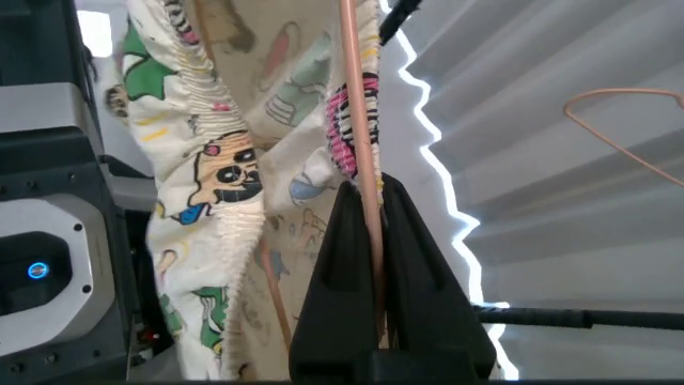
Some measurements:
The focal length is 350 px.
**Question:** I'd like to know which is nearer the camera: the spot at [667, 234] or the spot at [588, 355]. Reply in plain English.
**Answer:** The spot at [667, 234], by the look of it.

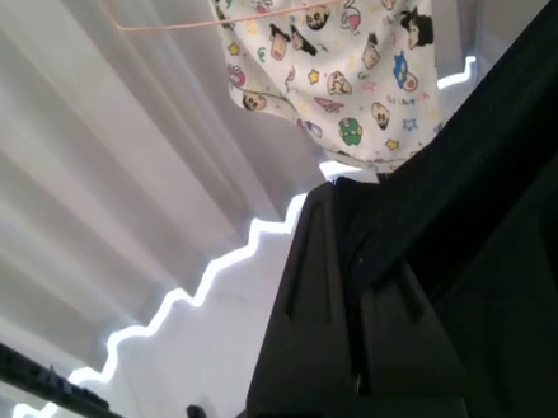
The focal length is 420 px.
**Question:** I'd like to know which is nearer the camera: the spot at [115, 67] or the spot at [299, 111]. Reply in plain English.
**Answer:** The spot at [299, 111], by the look of it.

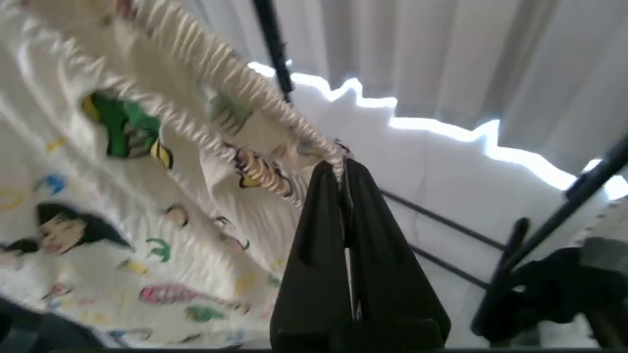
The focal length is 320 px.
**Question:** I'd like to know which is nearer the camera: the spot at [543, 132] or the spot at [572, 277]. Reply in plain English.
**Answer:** The spot at [572, 277], by the look of it.

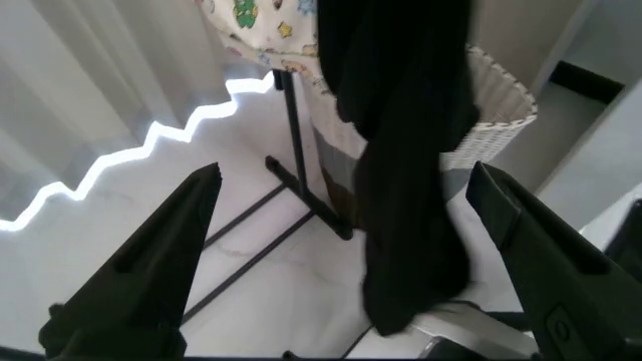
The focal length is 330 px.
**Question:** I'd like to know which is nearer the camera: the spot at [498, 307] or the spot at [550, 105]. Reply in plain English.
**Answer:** The spot at [498, 307], by the look of it.

